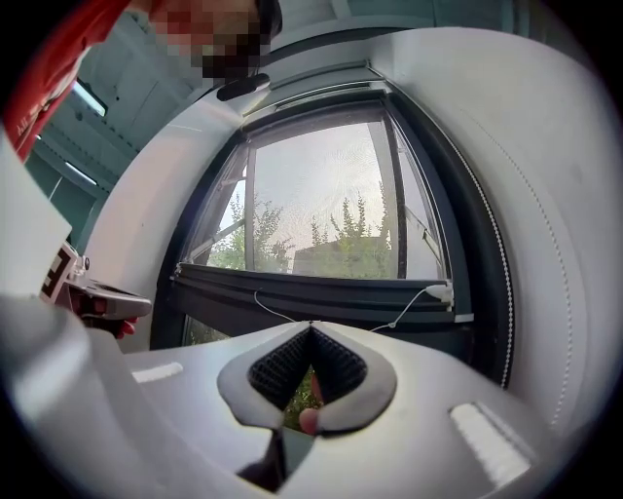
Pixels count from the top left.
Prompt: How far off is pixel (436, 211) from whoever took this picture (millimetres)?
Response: 205

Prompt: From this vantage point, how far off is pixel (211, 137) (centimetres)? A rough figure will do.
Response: 47

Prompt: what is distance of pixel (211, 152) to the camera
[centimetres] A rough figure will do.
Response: 49

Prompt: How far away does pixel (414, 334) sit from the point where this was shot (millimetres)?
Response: 155

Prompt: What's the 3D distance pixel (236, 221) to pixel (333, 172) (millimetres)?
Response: 486

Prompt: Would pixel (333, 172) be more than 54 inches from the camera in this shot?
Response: no

